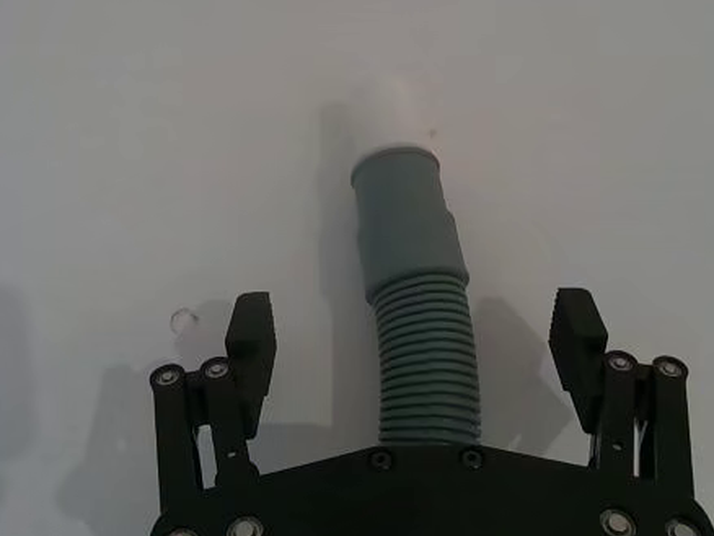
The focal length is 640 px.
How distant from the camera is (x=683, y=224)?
0.654 feet

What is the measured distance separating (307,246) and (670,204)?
0.12 m

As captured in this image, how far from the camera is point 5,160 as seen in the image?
23.2 centimetres

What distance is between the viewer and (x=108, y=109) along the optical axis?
238mm

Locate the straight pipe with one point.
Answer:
[406, 196]

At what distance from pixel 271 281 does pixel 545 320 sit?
87 mm

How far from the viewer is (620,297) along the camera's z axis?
18.9 cm

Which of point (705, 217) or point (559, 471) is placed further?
point (705, 217)

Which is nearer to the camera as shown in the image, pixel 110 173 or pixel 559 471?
pixel 559 471

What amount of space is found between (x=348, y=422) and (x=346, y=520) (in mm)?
85

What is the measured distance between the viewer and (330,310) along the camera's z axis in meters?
0.21

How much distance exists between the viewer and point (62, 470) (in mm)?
189

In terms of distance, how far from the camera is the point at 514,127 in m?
0.22

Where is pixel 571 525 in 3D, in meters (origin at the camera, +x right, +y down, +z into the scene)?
(0.036, 0.043, 0.106)

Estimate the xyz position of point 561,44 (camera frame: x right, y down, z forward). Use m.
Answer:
(0.076, -0.083, 0.230)

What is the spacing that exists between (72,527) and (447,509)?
12.4 centimetres

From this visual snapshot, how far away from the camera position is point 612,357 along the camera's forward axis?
14.8cm

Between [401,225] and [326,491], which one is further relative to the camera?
[401,225]
